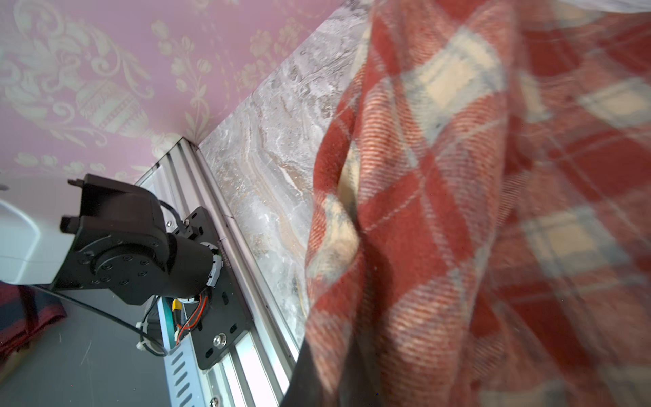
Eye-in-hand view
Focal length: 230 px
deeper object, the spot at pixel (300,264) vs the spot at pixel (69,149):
spot at pixel (69,149)
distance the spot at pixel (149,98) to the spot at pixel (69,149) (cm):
15
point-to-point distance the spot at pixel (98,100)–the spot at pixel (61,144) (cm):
10
